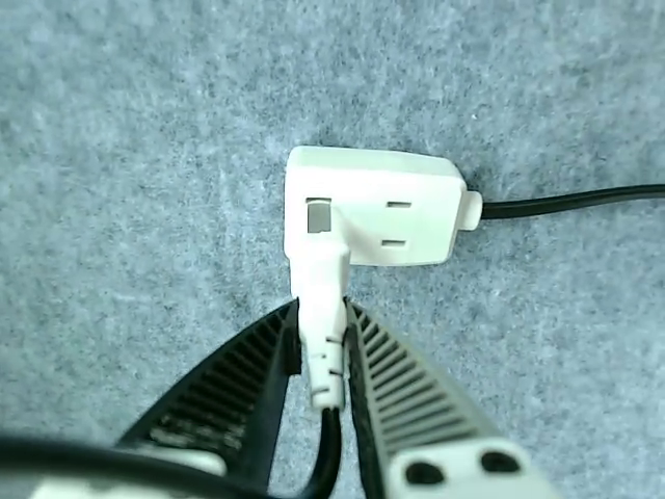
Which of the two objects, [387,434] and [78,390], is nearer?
[387,434]

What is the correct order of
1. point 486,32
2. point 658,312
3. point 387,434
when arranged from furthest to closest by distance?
point 658,312 > point 486,32 > point 387,434

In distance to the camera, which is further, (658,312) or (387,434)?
(658,312)

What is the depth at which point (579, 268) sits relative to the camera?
6.22 inches

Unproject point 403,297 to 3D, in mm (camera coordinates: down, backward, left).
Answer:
(16, -162, -25)

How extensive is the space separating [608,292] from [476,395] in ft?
0.20

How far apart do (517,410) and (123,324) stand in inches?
6.02

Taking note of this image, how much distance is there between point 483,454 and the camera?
0.08m

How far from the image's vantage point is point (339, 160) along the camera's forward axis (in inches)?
4.94

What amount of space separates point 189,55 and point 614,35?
0.11 meters

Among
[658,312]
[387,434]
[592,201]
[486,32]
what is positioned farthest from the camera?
[658,312]

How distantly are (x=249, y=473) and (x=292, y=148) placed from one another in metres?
0.09

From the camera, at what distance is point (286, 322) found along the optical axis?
0.12 metres

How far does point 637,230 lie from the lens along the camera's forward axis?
152mm

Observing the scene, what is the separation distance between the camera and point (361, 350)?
109 mm

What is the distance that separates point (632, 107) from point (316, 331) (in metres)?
0.11

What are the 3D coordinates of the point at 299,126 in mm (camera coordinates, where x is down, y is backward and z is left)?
(-36, -135, 9)

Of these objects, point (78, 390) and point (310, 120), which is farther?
point (78, 390)

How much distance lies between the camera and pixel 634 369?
0.584 ft

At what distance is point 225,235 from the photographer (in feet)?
0.49

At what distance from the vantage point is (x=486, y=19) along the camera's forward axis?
0.12 meters

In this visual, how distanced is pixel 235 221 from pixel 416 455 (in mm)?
94

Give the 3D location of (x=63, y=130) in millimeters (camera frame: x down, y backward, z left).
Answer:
(-34, -135, 77)
